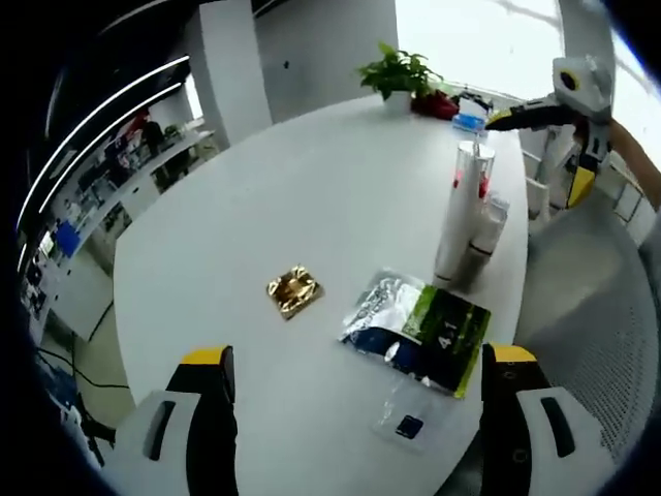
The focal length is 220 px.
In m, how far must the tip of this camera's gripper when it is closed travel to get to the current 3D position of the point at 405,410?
0.126

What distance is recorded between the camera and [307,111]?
2.513 m

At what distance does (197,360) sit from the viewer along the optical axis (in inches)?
2.92

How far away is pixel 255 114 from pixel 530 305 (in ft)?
9.868

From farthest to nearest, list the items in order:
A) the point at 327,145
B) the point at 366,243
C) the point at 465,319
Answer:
the point at 327,145 → the point at 366,243 → the point at 465,319

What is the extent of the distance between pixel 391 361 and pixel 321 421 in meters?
0.097

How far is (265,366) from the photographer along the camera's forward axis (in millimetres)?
214

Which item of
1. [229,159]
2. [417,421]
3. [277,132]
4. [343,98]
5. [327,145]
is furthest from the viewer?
[343,98]

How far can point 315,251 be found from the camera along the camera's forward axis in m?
0.325

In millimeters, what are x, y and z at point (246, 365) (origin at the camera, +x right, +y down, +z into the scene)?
(-124, 132, 214)

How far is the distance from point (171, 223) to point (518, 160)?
1084 mm

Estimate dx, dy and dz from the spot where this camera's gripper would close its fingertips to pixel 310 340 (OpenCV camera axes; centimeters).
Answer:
(-4.3, 4.8, 10.9)

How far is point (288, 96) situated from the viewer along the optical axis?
2388 mm

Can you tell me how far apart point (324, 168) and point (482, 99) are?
1.331 m

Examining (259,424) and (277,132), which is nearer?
(259,424)

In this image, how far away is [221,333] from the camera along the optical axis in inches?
9.61

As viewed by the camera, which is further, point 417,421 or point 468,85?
point 468,85

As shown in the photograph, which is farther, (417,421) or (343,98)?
(343,98)

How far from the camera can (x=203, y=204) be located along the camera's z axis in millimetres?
491

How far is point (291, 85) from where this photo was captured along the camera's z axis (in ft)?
7.336

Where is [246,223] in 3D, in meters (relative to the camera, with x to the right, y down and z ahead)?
(-0.207, -0.060, 0.396)

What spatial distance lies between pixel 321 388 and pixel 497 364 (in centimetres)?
18.1

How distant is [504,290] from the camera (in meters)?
0.241

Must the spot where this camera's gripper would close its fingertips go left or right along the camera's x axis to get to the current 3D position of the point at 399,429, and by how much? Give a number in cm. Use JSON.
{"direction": "right", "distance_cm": 4.9}

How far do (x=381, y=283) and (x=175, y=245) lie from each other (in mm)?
467

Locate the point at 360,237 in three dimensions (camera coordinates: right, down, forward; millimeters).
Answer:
(16, -26, 335)

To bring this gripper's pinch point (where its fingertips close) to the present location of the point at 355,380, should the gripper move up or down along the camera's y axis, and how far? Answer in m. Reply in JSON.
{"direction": "down", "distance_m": 0.079}
